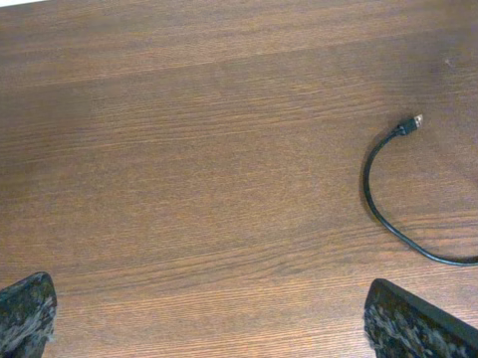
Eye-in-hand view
Aligning the TCP with the small plug located at (407,127) requires a shift to the right.
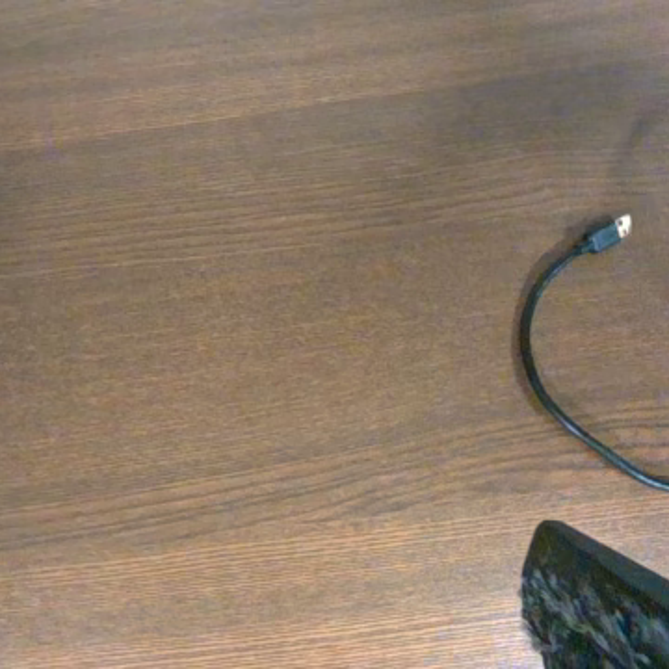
Aligning the TCP with the small plug located at (606,235) requires a shift to the right.
